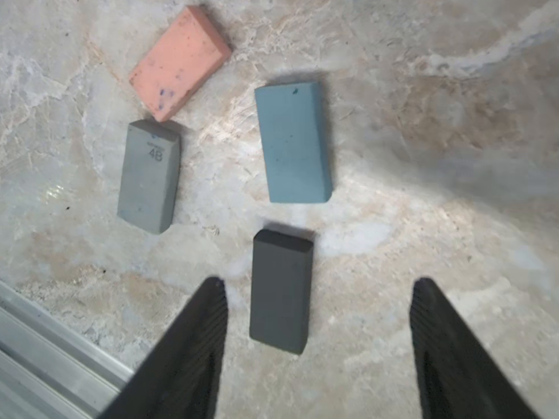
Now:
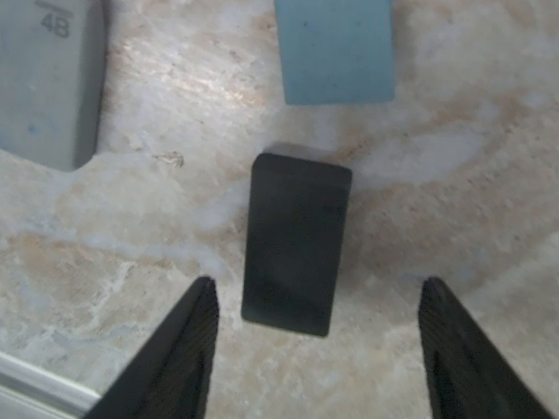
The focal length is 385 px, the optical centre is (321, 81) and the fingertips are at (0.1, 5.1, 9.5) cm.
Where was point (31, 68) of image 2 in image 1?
[142, 175]
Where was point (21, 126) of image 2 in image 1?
[135, 207]
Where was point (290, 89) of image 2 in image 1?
[271, 194]
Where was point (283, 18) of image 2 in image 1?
[267, 156]
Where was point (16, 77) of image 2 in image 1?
[134, 180]
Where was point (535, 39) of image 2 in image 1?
[410, 169]
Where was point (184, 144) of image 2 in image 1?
[219, 221]
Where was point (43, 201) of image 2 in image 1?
[141, 252]
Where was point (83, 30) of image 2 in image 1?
[168, 157]
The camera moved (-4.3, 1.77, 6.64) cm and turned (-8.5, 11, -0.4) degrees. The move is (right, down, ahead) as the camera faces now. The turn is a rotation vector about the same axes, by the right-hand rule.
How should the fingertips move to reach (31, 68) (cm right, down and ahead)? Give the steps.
Same point in image 1: (142, 175)
Lens distortion: small, but non-square pixels can throw off triangulation
Depth by eye ≈ 9.4 cm
Right of the camera = (x − centre x) × depth ÷ focal length = (31 − 321) × 9.4 ÷ 385 = -7.1 cm
Down from the camera = (y − centre y) × depth ÷ focal length = (68 − 81) × 9.4 ÷ 385 = -0.3 cm
Offset = (right, down, depth) − fingertips = (-7.1, -0.3, 9.4) − (0.1, 5.1, 9.5) = (-7.2, -5.4, -0.1) cm
Is that point where the fingertips would close? no
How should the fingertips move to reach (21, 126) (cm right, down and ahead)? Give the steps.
Same point in image 1: (135, 207)
Lens distortion: small, but non-square pixels can throw off triangulation
Depth by eye ≈ 9.8 cm
Right of the camera = (x − centre x) × depth ÷ focal length = (21 − 321) × 9.8 ÷ 385 = -7.6 cm
Down from the camera = (y − centre y) × depth ÷ focal length = (126 − 81) × 9.8 ÷ 385 = 1.1 cm
Offset = (right, down, depth) − fingertips = (-7.6, 1.1, 9.8) − (0.1, 5.1, 9.5) = (-7.7, -4.0, 0.3) cm
Is that point where the fingertips would close? no
